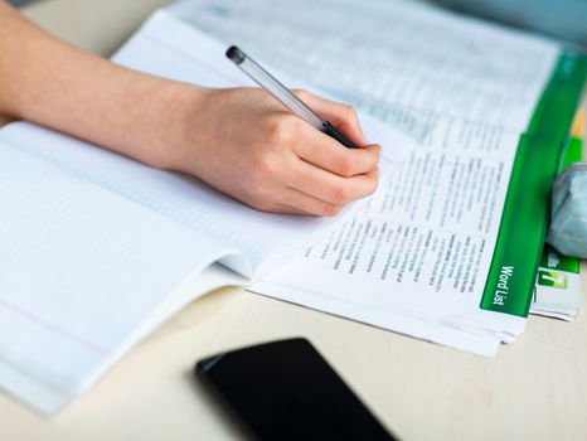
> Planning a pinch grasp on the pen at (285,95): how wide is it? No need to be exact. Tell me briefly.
About 1 cm across.
